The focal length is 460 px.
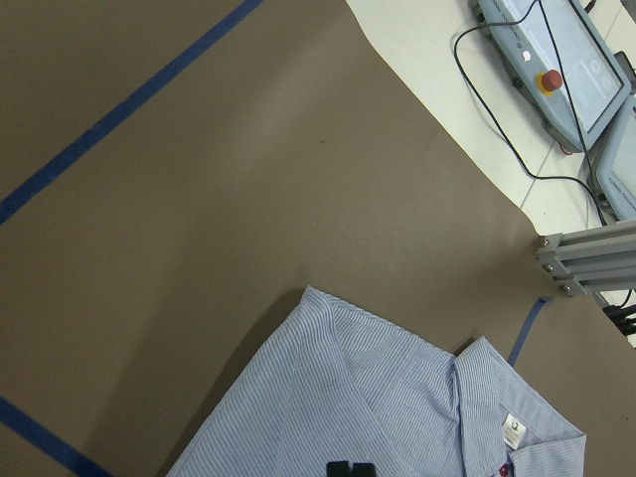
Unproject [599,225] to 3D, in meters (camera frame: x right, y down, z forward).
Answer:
(0.449, -0.026, 0.737)

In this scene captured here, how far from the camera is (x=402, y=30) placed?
24.04 inches

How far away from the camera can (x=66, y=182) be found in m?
0.30

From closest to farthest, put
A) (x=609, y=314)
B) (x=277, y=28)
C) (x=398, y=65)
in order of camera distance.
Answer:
(x=277, y=28) < (x=398, y=65) < (x=609, y=314)

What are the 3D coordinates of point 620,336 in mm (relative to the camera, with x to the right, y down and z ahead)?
(355, 112, 540)

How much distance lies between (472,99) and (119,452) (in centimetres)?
59.8

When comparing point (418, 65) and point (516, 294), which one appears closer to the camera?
point (516, 294)

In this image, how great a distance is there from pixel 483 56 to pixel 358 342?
1.670ft

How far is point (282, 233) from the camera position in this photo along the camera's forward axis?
0.36 meters

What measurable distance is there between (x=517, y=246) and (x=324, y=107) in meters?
0.25

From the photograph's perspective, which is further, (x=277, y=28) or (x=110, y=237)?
(x=277, y=28)

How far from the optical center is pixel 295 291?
0.36 m

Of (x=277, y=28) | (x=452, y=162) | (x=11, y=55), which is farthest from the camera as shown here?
(x=452, y=162)

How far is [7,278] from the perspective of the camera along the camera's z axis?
273mm

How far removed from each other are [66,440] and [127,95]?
0.746 feet

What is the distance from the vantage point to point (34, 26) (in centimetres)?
30.5

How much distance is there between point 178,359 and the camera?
31.0 centimetres

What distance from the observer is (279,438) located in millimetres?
331

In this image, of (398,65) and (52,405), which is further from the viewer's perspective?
(398,65)

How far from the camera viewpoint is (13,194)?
0.927 feet

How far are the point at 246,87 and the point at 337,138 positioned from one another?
0.286 ft

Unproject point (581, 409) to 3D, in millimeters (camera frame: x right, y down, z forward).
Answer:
(279, 179, 487)

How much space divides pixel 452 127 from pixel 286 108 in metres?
0.32
